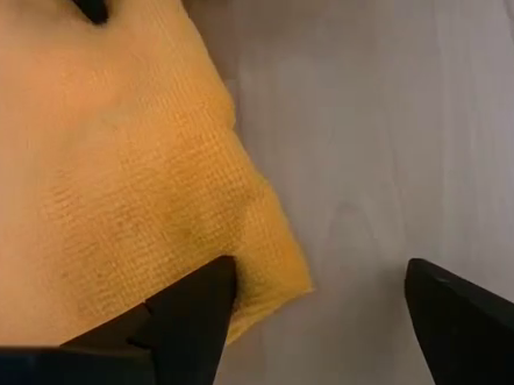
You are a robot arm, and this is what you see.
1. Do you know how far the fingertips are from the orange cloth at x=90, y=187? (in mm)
73mm
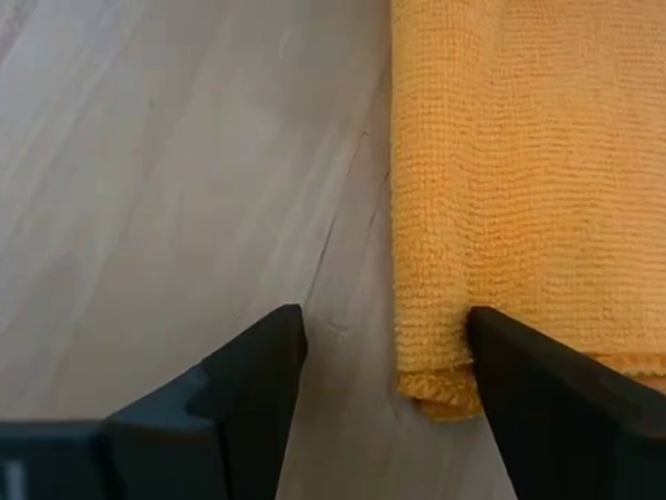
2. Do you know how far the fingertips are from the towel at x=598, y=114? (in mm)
77mm
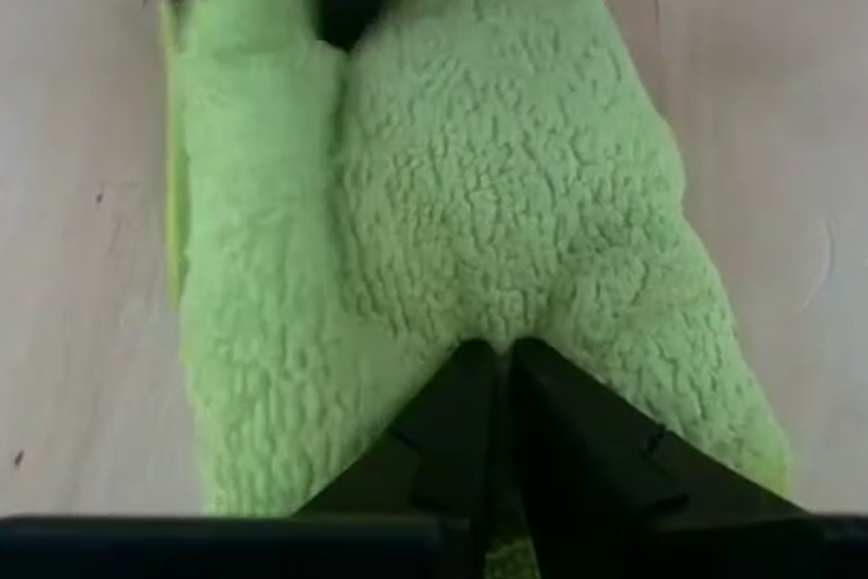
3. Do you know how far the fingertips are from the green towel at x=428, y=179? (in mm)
34mm
